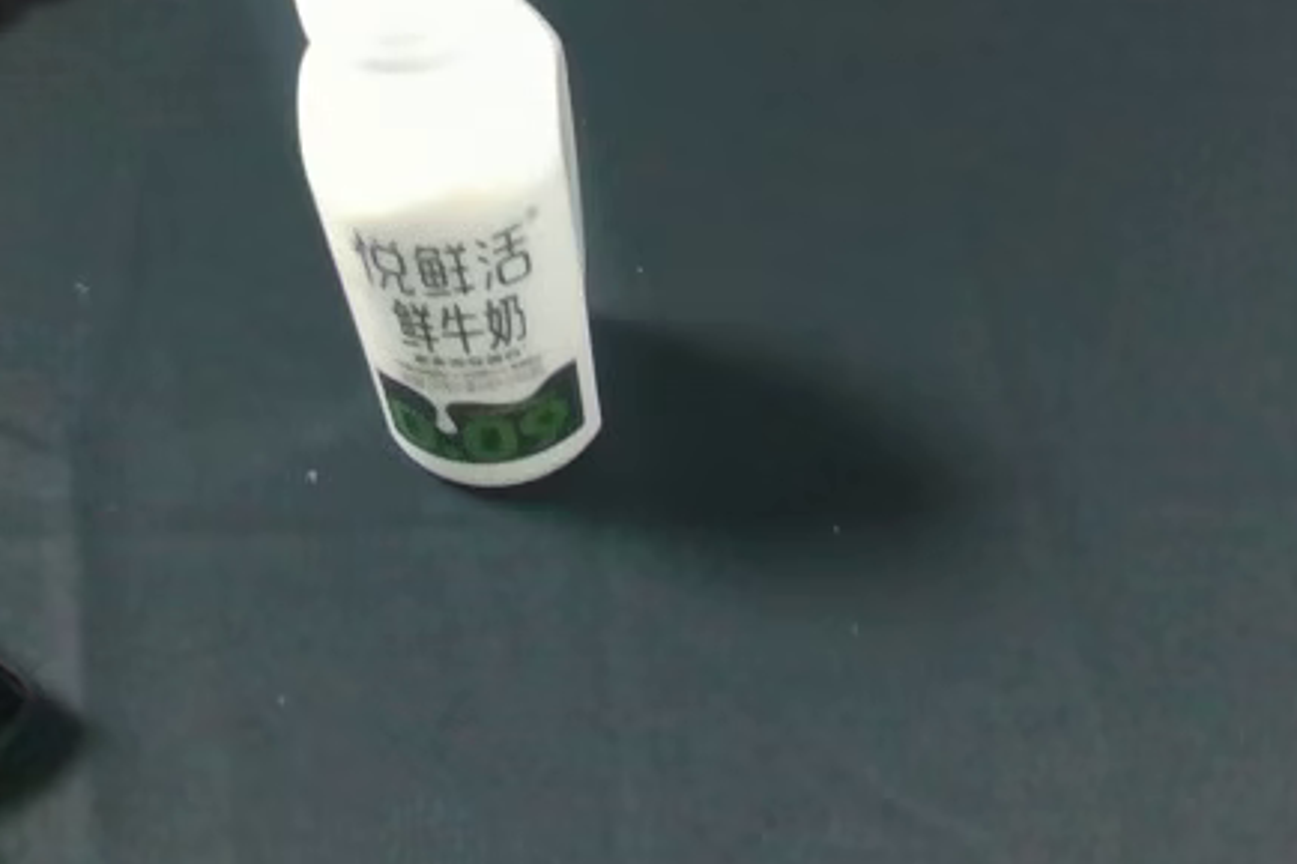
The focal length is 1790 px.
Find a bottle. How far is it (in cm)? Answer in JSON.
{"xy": [434, 94], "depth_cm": 33.4}
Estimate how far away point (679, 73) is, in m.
0.51
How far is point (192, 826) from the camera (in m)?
0.38
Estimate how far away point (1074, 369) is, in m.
0.43
